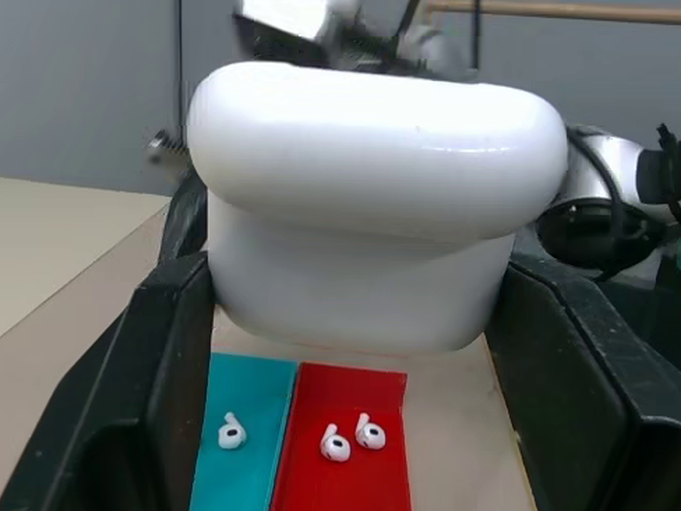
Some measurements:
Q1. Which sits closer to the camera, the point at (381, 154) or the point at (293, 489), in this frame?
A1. the point at (381, 154)

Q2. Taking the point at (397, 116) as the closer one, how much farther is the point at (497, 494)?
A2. 0.230 meters

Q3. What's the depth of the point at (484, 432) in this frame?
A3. 0.351 meters

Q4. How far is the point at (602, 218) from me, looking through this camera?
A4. 0.337 meters

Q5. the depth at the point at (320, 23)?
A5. 0.171 meters

